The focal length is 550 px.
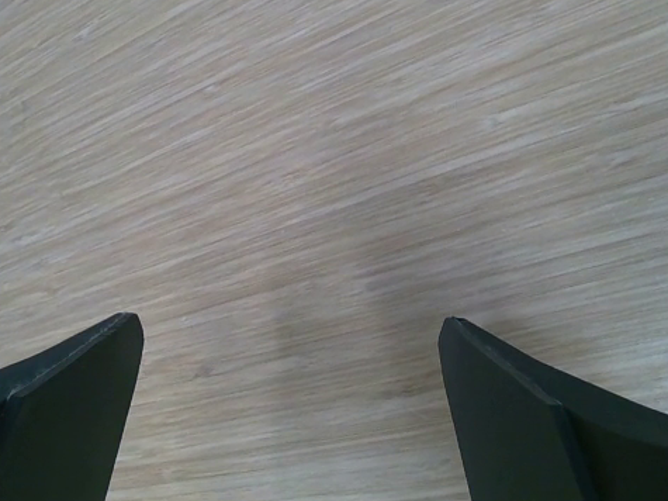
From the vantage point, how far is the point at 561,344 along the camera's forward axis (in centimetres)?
17.9

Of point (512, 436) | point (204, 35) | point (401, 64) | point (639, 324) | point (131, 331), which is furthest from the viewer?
point (204, 35)

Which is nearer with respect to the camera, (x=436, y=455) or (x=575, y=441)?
(x=575, y=441)

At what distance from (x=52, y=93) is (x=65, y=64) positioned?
1.7 cm

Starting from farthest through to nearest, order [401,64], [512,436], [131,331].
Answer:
[401,64], [131,331], [512,436]

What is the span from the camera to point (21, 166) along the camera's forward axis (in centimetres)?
29.2

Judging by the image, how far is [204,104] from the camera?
9.83 inches

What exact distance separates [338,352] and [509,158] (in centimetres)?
9.2

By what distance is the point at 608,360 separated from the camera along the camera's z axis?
17.4 centimetres

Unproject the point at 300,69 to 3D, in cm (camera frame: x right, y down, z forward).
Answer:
(-1.5, -7.6, 23.3)

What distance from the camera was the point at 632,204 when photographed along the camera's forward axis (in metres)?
0.18

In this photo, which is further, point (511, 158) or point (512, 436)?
point (511, 158)

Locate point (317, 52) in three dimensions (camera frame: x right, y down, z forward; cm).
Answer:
(-0.7, -8.2, 23.1)

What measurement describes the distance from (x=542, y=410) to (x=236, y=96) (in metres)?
0.20

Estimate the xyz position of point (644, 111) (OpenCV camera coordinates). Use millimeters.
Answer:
(98, -44, 181)

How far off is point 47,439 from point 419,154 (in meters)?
0.16

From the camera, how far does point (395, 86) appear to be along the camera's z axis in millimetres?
215

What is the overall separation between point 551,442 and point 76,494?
8.8 cm

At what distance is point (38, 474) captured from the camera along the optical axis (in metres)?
0.09

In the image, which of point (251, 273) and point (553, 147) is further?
point (251, 273)

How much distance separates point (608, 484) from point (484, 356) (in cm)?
4.6

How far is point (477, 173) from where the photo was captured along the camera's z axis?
198 mm

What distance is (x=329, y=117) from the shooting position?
22.4cm
